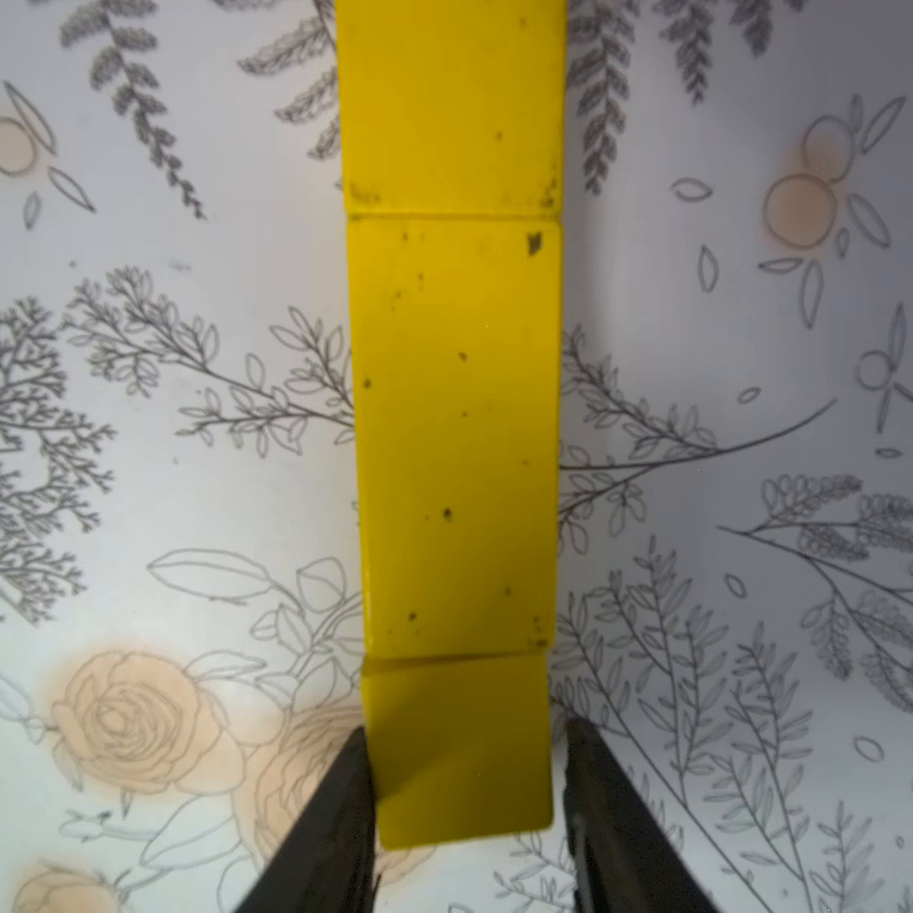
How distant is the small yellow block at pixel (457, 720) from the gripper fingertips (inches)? ~0.7 in
